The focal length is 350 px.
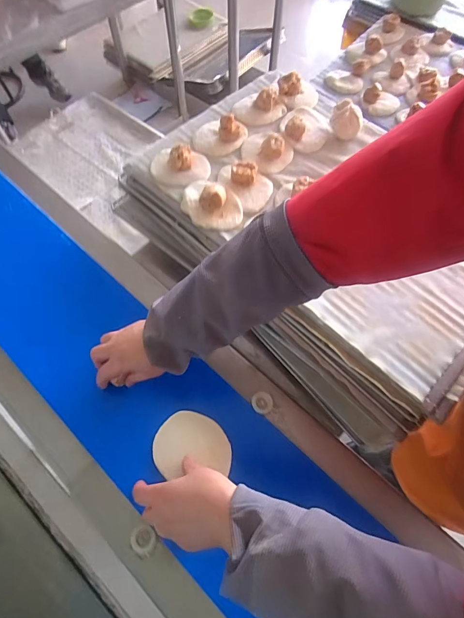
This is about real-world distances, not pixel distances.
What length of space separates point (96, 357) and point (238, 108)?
20.50 inches

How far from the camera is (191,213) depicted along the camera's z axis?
1.824ft

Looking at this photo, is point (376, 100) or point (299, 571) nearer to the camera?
point (299, 571)

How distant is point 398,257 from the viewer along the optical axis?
0.29 meters

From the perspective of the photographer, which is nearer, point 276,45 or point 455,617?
point 455,617

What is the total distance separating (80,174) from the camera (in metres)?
0.95

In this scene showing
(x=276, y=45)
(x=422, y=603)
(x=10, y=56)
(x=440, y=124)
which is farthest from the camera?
(x=276, y=45)

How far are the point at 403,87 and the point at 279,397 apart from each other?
2.596 ft

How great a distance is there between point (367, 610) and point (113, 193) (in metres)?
0.93

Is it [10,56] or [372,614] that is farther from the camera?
[10,56]

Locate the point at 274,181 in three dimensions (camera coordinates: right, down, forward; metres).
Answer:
(0.071, -0.215, 0.597)

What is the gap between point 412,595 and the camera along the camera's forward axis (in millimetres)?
266

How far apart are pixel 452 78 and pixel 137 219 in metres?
0.77

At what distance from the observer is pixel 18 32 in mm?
1060

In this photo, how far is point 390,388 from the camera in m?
0.45

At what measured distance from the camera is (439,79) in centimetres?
83.5

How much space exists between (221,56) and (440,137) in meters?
2.19

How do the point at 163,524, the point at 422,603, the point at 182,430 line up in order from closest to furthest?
1. the point at 422,603
2. the point at 163,524
3. the point at 182,430

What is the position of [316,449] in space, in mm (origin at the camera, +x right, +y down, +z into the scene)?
(121, 201, 503)

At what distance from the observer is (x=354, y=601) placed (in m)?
0.27

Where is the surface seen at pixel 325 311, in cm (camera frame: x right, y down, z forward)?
(12.8, 0.4, 48.4)

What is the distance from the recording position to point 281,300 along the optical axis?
1.181 ft

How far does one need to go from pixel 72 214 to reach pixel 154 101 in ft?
4.72
